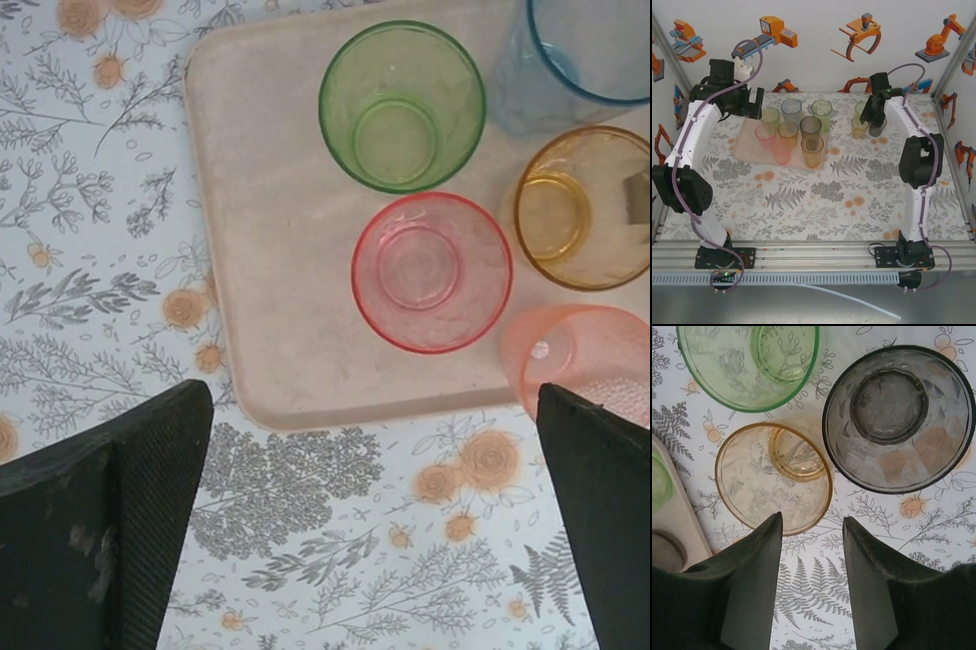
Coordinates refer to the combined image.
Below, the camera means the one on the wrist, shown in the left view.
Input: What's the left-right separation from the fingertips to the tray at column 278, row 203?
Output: 2.5 in left.
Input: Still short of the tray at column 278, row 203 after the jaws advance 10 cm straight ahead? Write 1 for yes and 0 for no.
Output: 1
